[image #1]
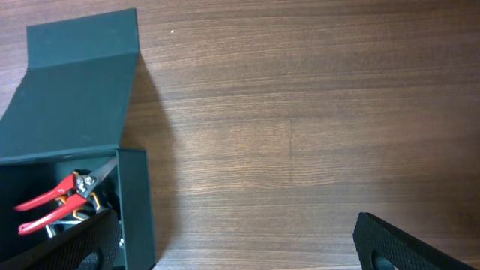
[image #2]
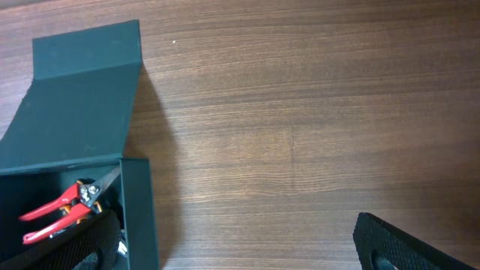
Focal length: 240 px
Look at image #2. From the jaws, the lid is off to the left as seen in the photo.
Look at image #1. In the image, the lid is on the left.
